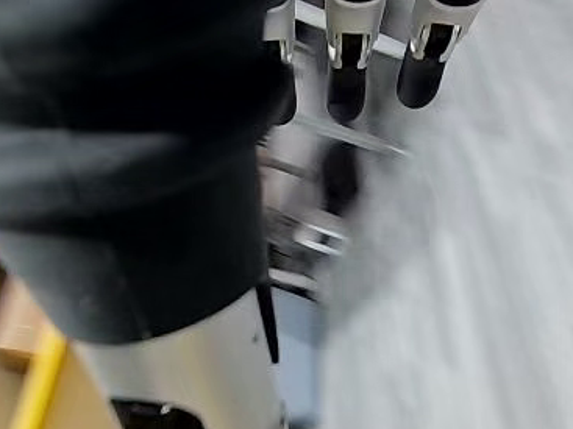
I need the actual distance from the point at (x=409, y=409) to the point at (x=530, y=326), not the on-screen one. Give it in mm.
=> 440mm.
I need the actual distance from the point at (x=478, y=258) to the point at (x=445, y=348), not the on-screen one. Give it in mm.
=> 222mm.
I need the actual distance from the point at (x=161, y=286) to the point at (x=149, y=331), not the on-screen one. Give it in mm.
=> 8mm.
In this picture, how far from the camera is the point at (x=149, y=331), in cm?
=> 6.7cm.
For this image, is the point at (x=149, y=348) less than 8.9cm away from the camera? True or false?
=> True.
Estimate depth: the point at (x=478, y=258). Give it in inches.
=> 38.0in.
